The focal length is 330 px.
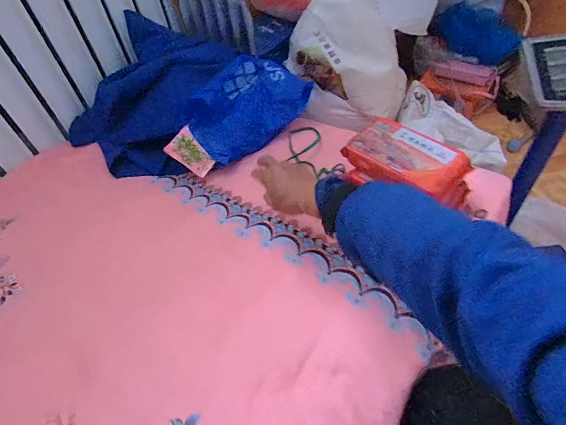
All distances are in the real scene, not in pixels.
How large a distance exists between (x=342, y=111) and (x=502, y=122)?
1.015 meters

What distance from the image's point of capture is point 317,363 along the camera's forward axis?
0.461 meters

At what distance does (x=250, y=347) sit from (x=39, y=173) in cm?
68.1

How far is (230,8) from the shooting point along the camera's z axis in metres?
0.827

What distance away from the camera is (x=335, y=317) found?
494mm

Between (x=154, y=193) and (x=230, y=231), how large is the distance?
22.4cm

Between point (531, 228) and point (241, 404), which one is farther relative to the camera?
point (531, 228)

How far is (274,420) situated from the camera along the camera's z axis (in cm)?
42.7

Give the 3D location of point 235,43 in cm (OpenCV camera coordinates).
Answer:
(-12.5, -45.1, 87.6)

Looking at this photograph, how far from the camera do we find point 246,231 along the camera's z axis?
617mm

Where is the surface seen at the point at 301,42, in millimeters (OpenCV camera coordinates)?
(50, -455, 875)

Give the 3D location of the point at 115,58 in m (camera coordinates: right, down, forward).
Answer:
(-0.442, -0.409, 0.877)

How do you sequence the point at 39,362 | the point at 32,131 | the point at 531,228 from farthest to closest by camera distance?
the point at 531,228
the point at 32,131
the point at 39,362

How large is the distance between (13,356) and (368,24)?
39.36 inches

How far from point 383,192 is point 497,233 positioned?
112 millimetres

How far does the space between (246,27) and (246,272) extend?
625mm

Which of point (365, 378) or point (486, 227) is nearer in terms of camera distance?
point (486, 227)

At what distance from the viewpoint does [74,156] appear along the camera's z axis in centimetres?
82.5

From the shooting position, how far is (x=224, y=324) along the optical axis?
1.710 ft

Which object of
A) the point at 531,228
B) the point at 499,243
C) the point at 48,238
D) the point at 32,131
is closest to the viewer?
the point at 499,243

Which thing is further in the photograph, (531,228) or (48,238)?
(531,228)

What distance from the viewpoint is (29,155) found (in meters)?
0.816

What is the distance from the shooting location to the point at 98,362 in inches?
19.56
